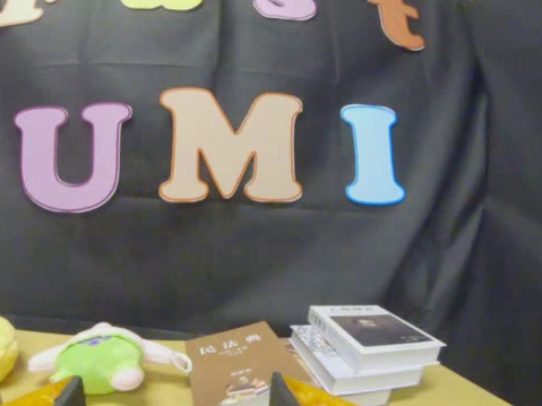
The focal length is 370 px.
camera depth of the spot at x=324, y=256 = 97.2 cm.
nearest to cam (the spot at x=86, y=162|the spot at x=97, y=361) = The spot at x=97, y=361.
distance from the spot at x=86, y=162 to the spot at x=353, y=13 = 94.2 cm.
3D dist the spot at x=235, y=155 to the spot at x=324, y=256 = 37.6 cm.
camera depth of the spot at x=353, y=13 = 100.0 cm.
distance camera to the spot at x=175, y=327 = 90.2 cm.
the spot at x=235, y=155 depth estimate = 92.6 cm.
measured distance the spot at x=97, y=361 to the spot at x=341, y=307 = 53.6 cm.
